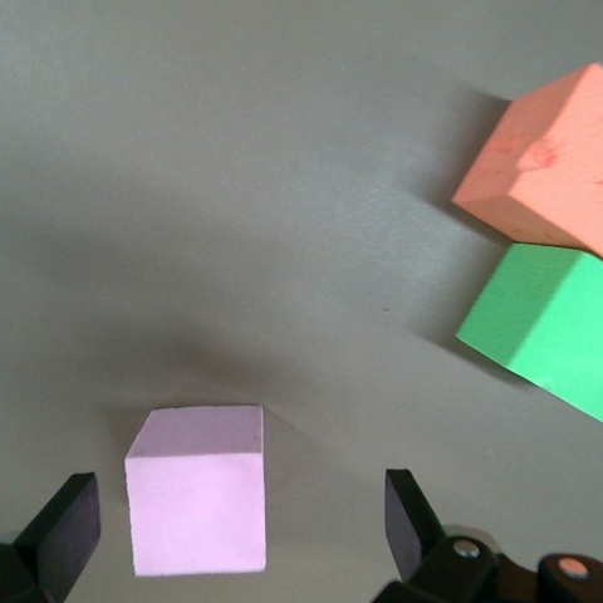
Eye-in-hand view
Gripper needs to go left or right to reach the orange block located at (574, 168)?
From what I can see, right.
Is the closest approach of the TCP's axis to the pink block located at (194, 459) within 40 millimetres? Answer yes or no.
Yes.
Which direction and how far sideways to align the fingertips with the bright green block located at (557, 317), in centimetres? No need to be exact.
Estimate: 13 centimetres right.
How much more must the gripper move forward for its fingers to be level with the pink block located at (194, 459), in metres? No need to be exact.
I'd say 0.05 metres.
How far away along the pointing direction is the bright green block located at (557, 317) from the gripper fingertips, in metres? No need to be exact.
The bright green block located at (557, 317): 0.05 metres.
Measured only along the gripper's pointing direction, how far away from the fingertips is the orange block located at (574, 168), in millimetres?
Something like 45 millimetres.
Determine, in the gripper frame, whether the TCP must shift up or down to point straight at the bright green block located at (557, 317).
Move up.
